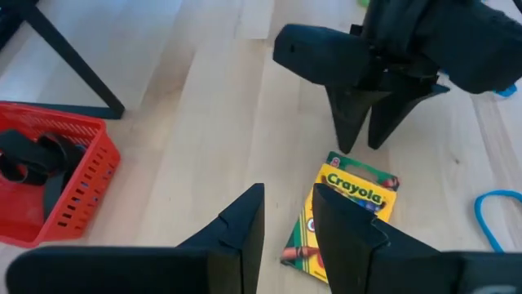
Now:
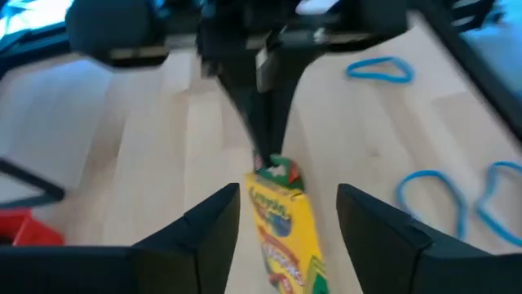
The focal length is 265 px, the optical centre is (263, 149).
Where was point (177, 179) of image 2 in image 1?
[245, 130]
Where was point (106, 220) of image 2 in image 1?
[165, 152]
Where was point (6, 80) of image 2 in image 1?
out of view
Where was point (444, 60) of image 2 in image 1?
out of view
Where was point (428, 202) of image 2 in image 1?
[504, 223]
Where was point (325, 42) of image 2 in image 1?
moved
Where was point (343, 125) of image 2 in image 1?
[429, 122]
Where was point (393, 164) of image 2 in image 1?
[474, 175]
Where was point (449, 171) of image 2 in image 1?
out of view
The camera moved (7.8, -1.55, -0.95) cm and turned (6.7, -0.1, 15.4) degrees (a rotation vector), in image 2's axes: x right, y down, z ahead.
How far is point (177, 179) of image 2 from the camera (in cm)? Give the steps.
Same point in image 1: (245, 130)
Lens distortion: small
With the camera's turn undone = (245, 130) rotated by (-6.7, 0.1, -15.4) degrees = (245, 166)
Shift in x = 245 − 177 = 68 px
Pixels from centre = 245 − 263 = -18 px
Depth = (focal length × move right − pixels from centre × move ahead) / shift = (265 × 7.8 − (-18) × (-0.95)) / 68 = (2067 − 17.1) / 68 = 2049.9 / 68 = 30.1 cm
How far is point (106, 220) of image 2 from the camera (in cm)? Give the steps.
Same point in image 1: (165, 152)
Lens distortion: small
With the camera's turn undone = (165, 152) rotated by (-6.7, 0.1, -15.4) degrees = (173, 209)
Shift in x = 173 − 106 = 67 px
Pixels from centre = 173 − 263 = -90 px
Depth = (focal length × move right − pixels from centre × move ahead) / shift = (265 × 7.8 − (-90) × (-0.95)) / 67 = (2067 − 85.5) / 67 = 1981.5 / 67 = 29.6 cm
